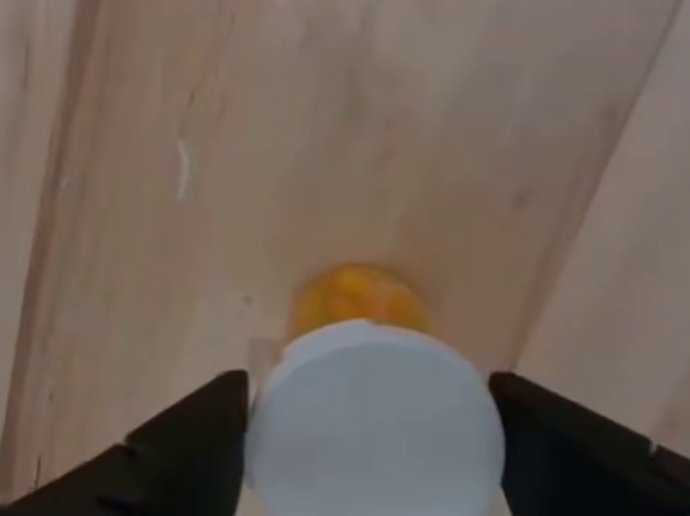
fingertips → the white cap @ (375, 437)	1.8 cm
